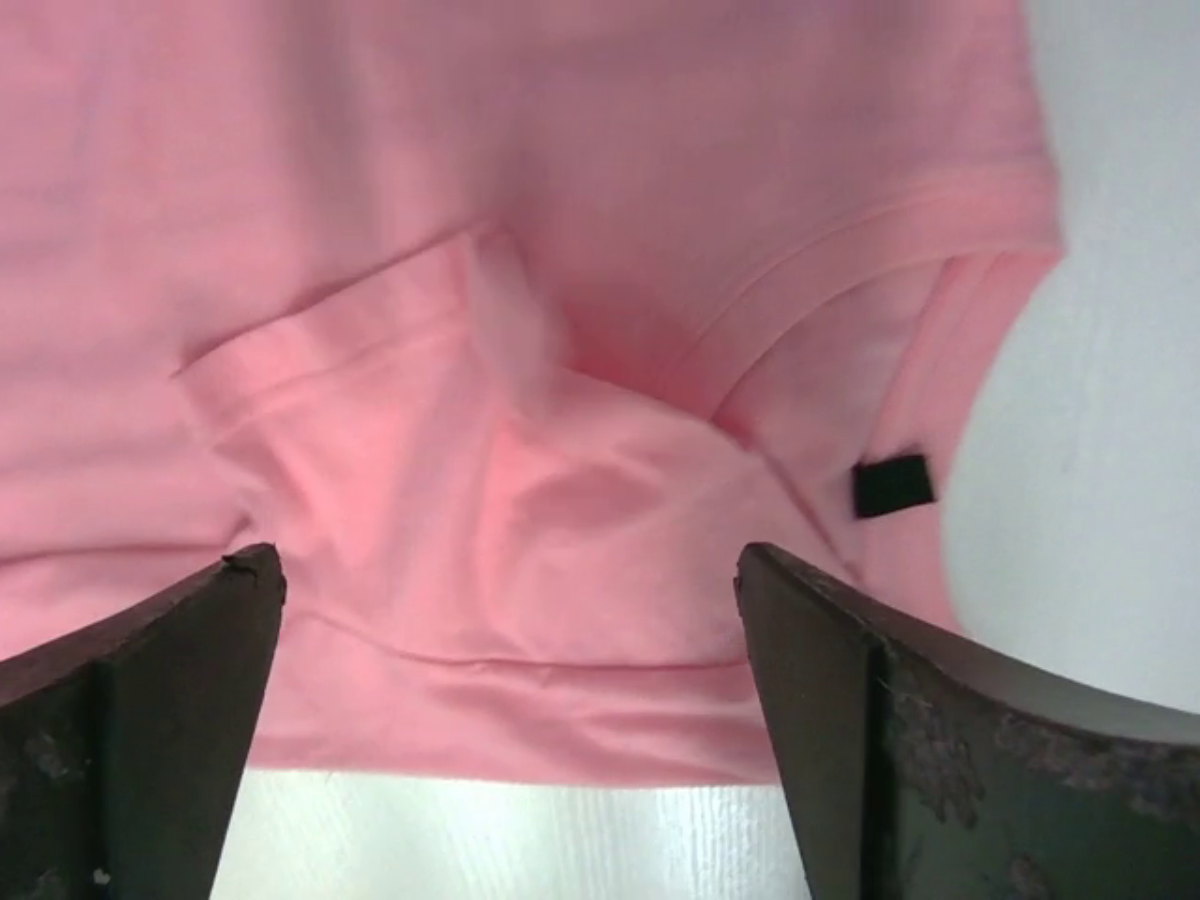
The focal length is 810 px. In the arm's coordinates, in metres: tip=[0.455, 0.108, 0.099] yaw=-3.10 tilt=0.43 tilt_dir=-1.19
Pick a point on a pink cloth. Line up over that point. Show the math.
Pink cloth: at (462, 295)
Spot straight below the gripper: (559, 378)
Offset right in the image ≈ -0.027 m
Offset up in the image ≈ 0.023 m
Image right, in the arm's axes = (cos(yaw), sin(yaw)) = (cos(-3.10), sin(-3.10)) = (-0.999, -0.042)
Image up, in the arm's axes = (-sin(yaw), cos(yaw)) = (0.042, -0.999)
Move = offset right × image right + offset up × image up = -0.027 × (-0.999, -0.042) + 0.023 × (0.042, -0.999) = (0.028, -0.022) m
Target = tip + move = (0.455, 0.108) + (0.028, -0.022) = (0.483, 0.086) m
Length of the move = √(0.028² + (-0.022)²) = 0.036 m
Already lined up (within 0.02 m)? 0.036 ≥ 0.02, so no
